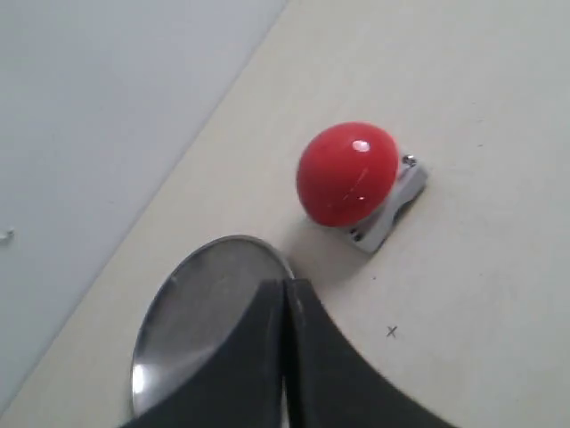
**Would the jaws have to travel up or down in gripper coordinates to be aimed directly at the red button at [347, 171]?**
Down.

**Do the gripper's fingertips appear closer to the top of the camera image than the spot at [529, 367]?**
Yes.

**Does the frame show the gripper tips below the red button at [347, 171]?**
Yes.

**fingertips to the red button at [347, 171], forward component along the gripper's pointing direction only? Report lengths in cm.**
About 20.5 cm.

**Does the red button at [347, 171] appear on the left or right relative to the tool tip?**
Right.

